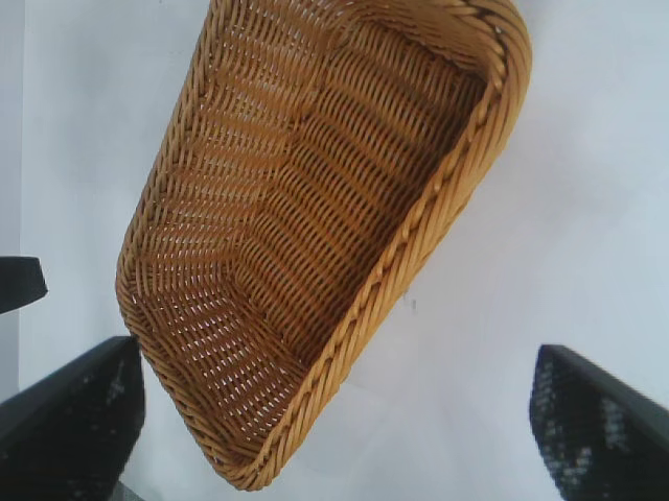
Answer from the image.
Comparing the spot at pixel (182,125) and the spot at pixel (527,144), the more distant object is the spot at pixel (182,125).
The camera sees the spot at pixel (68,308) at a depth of 60.2 centimeters.
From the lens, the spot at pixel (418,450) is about 32.0 centimeters away.
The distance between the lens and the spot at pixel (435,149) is 29.8 centimeters.
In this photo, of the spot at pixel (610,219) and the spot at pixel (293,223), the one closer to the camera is the spot at pixel (610,219).
